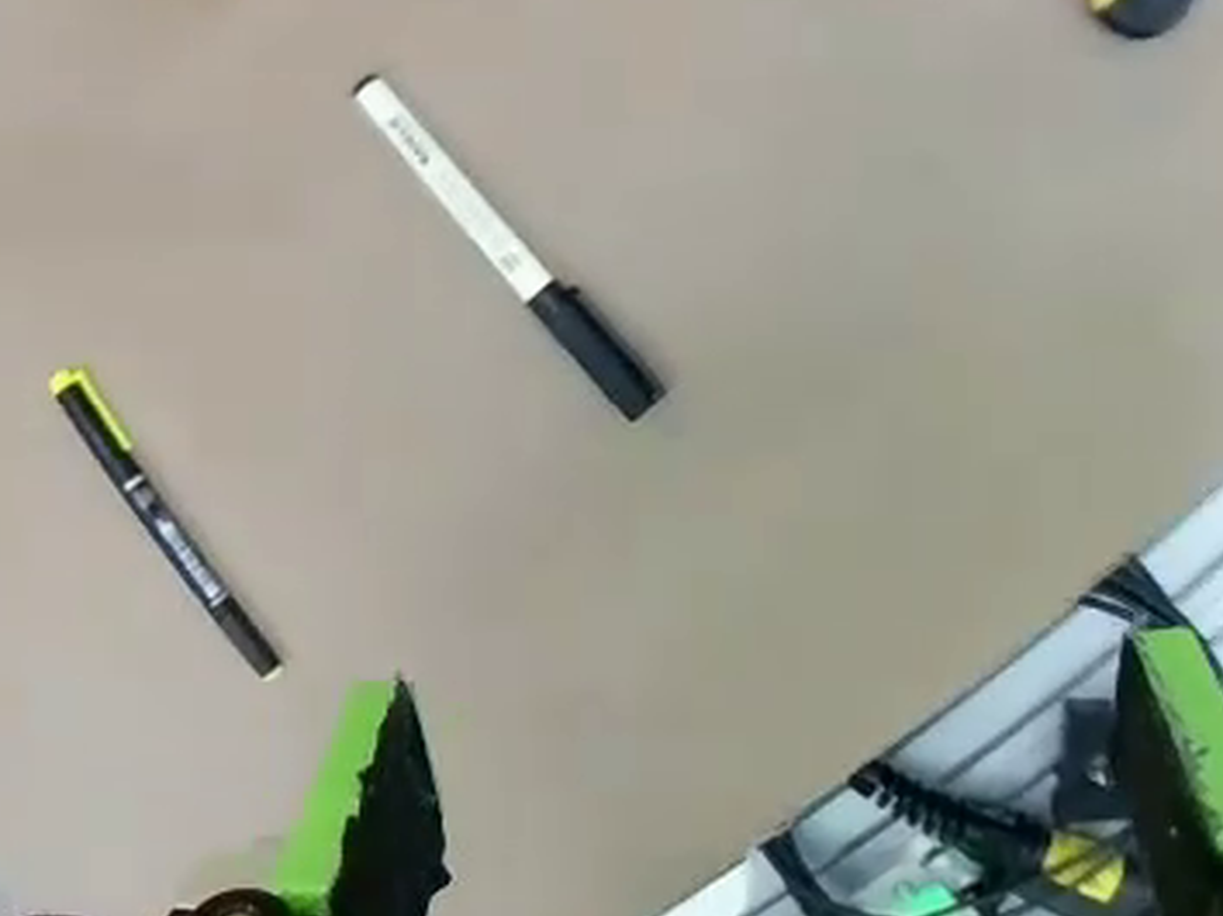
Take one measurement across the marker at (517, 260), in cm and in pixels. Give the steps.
True size ~ 13.7 cm
Opposite edges: (359, 84), (648, 406)
Apparent size = sqrt((648 - 359)**2 + (406 - 84)**2) = 433 px
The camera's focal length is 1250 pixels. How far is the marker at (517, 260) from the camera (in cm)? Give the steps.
Distance = focal length * true size / apparent size = 1250 * 13.7 / 433 = 39.5 cm
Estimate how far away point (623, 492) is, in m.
0.400
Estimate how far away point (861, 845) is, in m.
0.559
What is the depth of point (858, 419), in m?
0.388
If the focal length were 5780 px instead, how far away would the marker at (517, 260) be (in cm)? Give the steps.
Distance = focal length * true size / apparent size = 5780 * 13.7 / 433 = 182.9 cm
